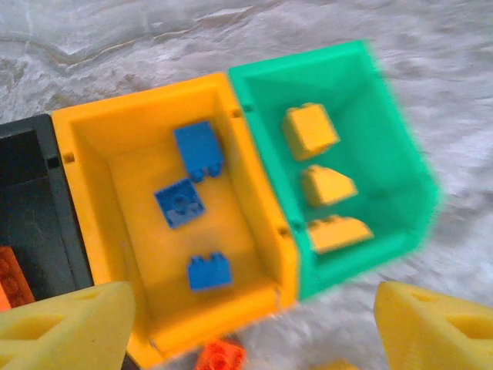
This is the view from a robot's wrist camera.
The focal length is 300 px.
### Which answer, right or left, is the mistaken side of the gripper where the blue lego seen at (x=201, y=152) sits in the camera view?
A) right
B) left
A

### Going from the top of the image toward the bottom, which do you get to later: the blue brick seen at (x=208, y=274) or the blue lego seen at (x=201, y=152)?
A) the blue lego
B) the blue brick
B

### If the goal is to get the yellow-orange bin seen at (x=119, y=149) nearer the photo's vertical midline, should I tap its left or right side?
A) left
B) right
A

